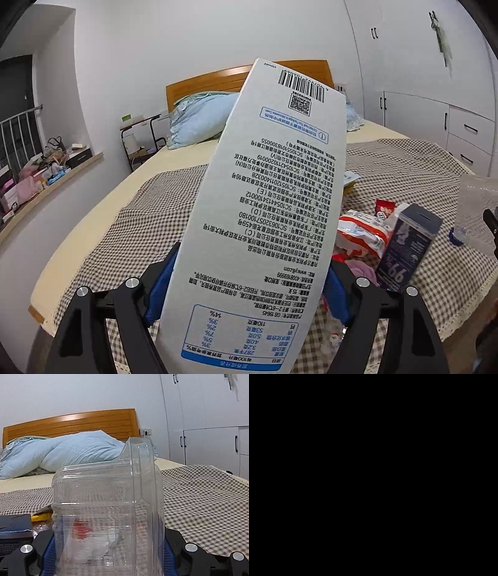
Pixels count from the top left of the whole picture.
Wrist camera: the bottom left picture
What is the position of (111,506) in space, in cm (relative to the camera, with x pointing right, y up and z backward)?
(-0.7, -1.7, -9.0)

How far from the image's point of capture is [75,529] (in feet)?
0.286

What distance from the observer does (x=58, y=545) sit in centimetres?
8.6

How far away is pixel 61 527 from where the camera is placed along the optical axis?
8.8 cm

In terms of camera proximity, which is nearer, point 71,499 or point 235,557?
point 235,557

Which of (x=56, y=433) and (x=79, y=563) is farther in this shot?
(x=56, y=433)

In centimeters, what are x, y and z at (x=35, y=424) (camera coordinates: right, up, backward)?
(-105.3, 61.2, -175.3)

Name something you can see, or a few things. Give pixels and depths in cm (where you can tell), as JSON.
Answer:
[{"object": "clear plastic clamshell box", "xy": [108, 532]}, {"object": "blue quilt", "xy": [69, 458]}, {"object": "wooden headboard", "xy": [69, 425], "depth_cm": 184.6}, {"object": "yellow wrapper", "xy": [42, 517]}]

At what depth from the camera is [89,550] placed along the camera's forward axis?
3.33 inches

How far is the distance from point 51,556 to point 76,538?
1.8cm

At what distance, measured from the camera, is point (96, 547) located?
0.085m

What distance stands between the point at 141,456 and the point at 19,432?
6.977 feet

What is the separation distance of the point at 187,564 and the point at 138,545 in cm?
2.8

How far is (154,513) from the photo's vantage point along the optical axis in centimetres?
8.6

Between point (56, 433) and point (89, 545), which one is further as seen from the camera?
point (56, 433)

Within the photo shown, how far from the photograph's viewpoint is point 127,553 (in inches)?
3.30

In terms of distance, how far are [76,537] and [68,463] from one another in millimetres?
1092

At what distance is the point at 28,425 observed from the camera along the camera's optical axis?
1734 mm
